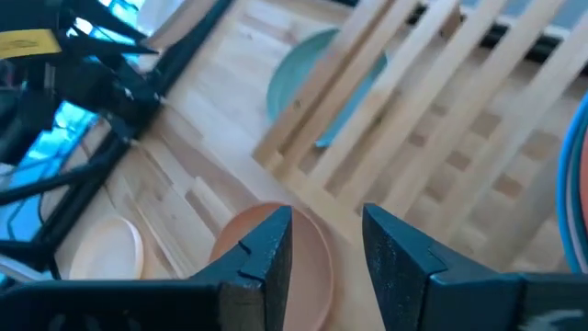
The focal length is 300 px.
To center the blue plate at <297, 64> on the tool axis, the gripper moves 1.5 centimeters left and 4.1 centimeters up.
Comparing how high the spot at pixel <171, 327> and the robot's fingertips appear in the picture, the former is lower.
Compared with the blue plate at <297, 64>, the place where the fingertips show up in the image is lower.
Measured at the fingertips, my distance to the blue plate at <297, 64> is 40.7 centimeters.
